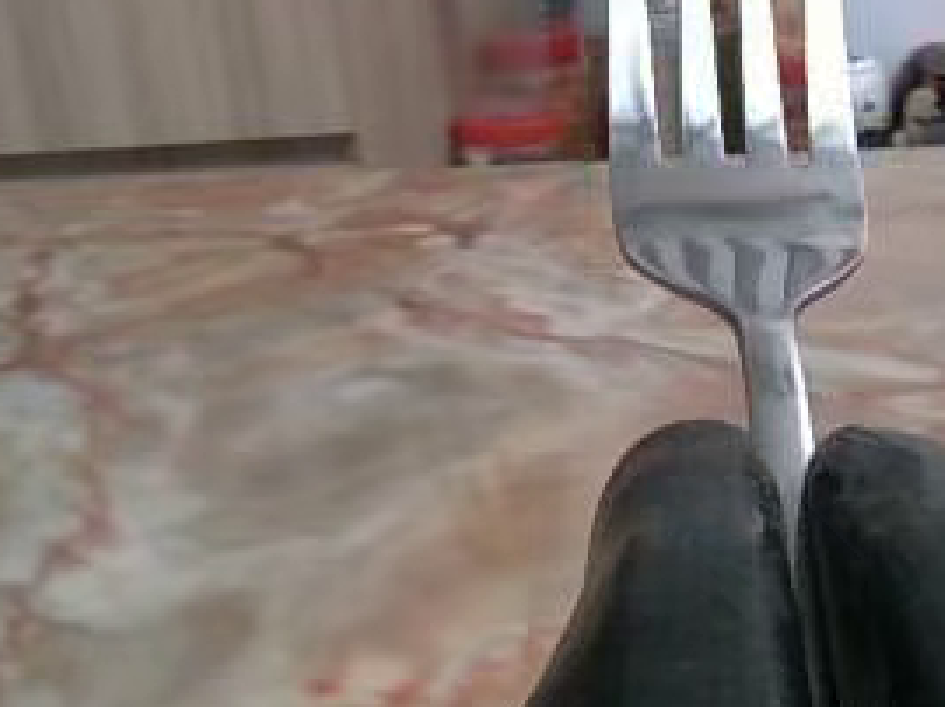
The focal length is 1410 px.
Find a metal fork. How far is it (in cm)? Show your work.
Position in the image: (754, 236)
Opposite edges: (615, 192), (859, 168)
Span in pixels = sqrt((859 - 615)**2 + (192 - 168)**2) = 245 px
Real span ~ 2.3 cm
Depth = focal length * real span / span in pixels = 1410 * 2.3 / 245 = 13.2 cm
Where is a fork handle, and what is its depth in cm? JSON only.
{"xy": [768, 341], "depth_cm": 11.9}
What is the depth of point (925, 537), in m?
0.08
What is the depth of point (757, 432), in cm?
11.1
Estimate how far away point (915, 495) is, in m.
0.08
